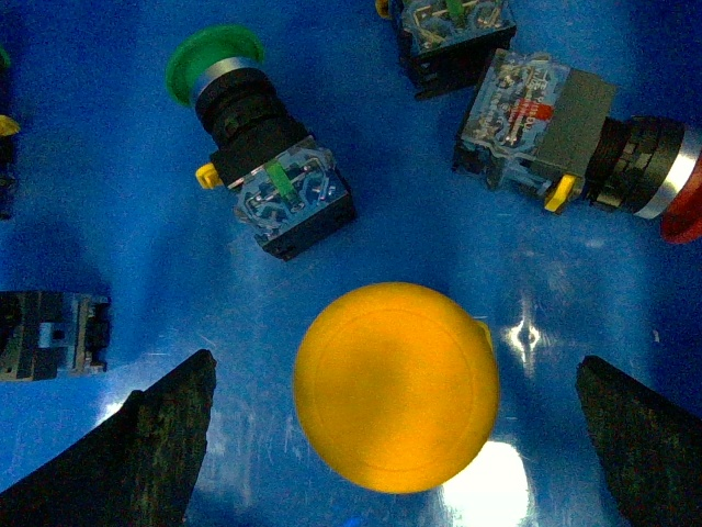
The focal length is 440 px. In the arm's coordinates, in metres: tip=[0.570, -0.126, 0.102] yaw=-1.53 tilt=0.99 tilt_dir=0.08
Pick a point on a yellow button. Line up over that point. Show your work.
Yellow button: at (395, 401)
Where the gripper would land: (389, 360)
Error right in the image: about 0.001 m
Error up in the image: about -0.012 m
Image right, in the arm's axes = (cos(yaw), sin(yaw)) = (cos(-1.53), sin(-1.53)) = (0.041, -0.999)
Image up, in the arm's axes = (-sin(yaw), cos(yaw)) = (0.999, 0.041)
Move = error right * image right + error up * image up = 0.001 * (0.041, -0.999) + (-0.012) * (0.999, 0.041) = (-0.012, -0.001) m
Goal = tip + move = (0.570, -0.126) + (-0.012, -0.001) = (0.558, -0.127) m
Distance to move = sqrt((-0.012)^2 + (-0.001)^2) = 0.012 m
Lined up to begin with (within 0.02 m)? 0.012 < 0.02, so yes
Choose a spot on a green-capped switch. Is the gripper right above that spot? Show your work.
Green-capped switch: at (251, 143)
Where the gripper would land: (389, 360)
Error right in the image: about -0.042 m
Error up in the image: about 0.073 m
Image right, in the arm's axes = (cos(yaw), sin(yaw)) = (cos(-1.53), sin(-1.53)) = (0.041, -0.999)
Image up, in the arm's axes = (-sin(yaw), cos(yaw)) = (0.999, 0.041)
Move = error right * image right + error up * image up = -0.042 * (0.041, -0.999) + 0.073 * (0.999, 0.041) = (0.071, 0.045) m
Goal = tip + move = (0.570, -0.126) + (0.071, 0.045) = (0.641, -0.081) m
Distance to move = sqrt(0.071^2 + 0.045^2) = 0.084 m
Lined up (within 0.02 m)? 0.084 >= 0.02, so no
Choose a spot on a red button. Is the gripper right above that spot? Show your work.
Red button: at (548, 120)
Where the gripper would land: (389, 360)
Error right in the image: about 0.051 m
Error up in the image: about 0.075 m
Image right, in the arm's axes = (cos(yaw), sin(yaw)) = (cos(-1.53), sin(-1.53)) = (0.041, -0.999)
Image up, in the arm's axes = (-sin(yaw), cos(yaw)) = (0.999, 0.041)
Move = error right * image right + error up * image up = 0.051 * (0.041, -0.999) + 0.075 * (0.999, 0.041) = (0.077, -0.048) m
Goal = tip + move = (0.570, -0.126) + (0.077, -0.048) = (0.647, -0.174) m
Distance to move = sqrt(0.077^2 + (-0.048)^2) = 0.091 m
Lined up (within 0.02 m)? 0.091 >= 0.02, so no
